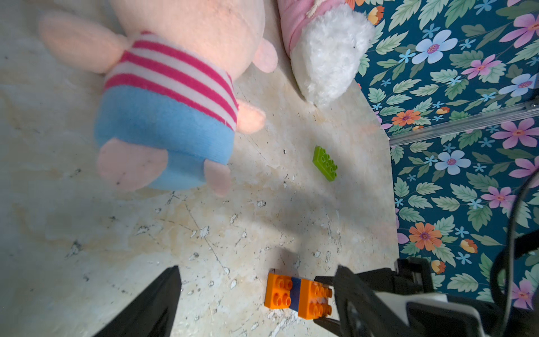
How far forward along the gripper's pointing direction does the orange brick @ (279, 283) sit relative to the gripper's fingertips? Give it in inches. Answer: About 2.9 in
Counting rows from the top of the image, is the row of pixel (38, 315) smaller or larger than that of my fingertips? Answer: Larger
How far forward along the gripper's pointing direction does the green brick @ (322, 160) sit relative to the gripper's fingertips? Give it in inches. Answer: About 9.3 in
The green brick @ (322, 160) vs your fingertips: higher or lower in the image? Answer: Higher
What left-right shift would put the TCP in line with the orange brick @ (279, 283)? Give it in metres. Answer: Right by 0.022 m
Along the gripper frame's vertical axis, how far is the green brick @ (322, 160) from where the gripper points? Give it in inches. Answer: Down by 1.8 in
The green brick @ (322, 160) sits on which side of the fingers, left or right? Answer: Right
